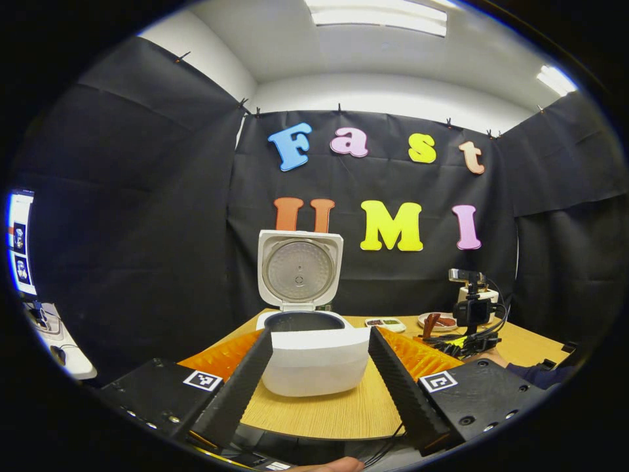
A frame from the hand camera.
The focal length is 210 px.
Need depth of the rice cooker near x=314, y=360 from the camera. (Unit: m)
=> 0.28 m
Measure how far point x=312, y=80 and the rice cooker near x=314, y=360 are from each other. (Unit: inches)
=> 86 in
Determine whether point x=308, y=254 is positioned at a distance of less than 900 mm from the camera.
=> yes
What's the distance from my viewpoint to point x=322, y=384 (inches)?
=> 11 in
